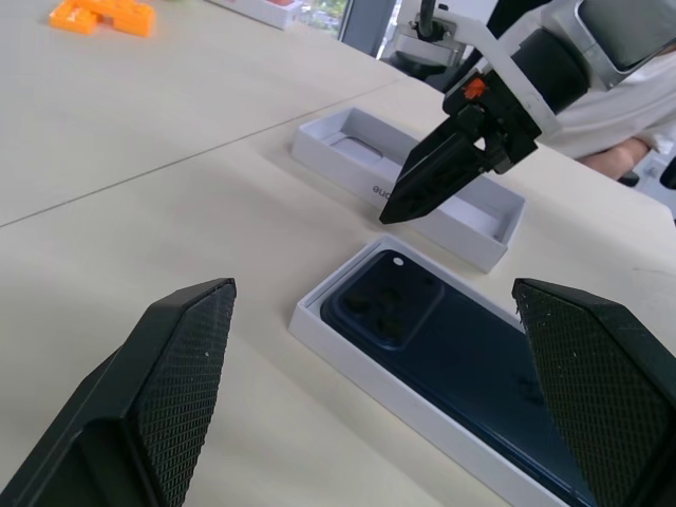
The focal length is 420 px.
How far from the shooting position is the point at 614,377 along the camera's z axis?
2.63 inches

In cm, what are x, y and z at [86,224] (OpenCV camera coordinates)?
(-12.7, -1.6, 20.8)

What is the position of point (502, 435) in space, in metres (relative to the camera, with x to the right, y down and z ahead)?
(0.068, 0.075, 0.173)

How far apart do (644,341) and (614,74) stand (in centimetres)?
20.1

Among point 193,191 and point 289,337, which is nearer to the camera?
point 289,337

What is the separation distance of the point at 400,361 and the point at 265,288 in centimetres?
7.7

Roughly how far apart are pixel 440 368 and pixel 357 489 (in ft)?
0.208

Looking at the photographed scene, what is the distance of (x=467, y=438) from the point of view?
16.9 cm

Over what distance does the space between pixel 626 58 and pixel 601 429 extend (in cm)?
21.1

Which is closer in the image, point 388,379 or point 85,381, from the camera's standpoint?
point 85,381

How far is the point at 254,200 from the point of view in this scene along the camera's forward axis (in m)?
0.267

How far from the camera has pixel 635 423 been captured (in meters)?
0.062

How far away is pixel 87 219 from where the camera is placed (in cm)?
21.1

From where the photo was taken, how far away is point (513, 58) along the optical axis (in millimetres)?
234

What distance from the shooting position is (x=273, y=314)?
20.4cm

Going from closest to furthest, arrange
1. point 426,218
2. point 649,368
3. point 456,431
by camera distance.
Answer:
point 649,368 < point 456,431 < point 426,218

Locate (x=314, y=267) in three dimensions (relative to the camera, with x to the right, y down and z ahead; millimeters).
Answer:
(-14, 7, 238)

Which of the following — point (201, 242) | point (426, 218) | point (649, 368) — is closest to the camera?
point (649, 368)

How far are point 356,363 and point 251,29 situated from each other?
48.7 cm

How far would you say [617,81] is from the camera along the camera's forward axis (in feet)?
0.699

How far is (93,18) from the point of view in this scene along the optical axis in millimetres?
372

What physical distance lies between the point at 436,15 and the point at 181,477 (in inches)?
9.16
